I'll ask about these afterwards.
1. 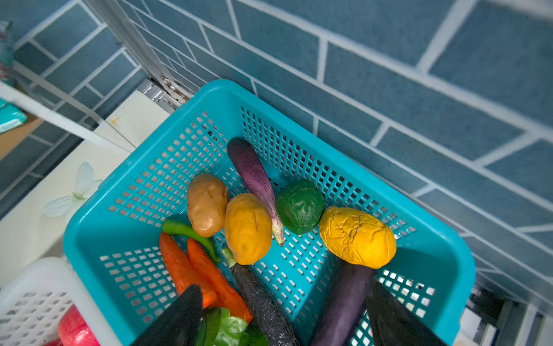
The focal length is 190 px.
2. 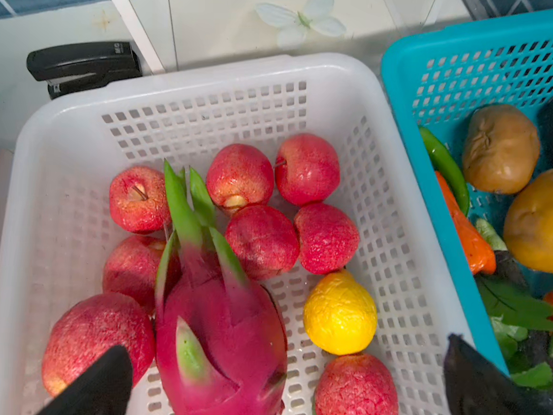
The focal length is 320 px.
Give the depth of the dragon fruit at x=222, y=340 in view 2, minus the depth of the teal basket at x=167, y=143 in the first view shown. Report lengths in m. -0.06 m
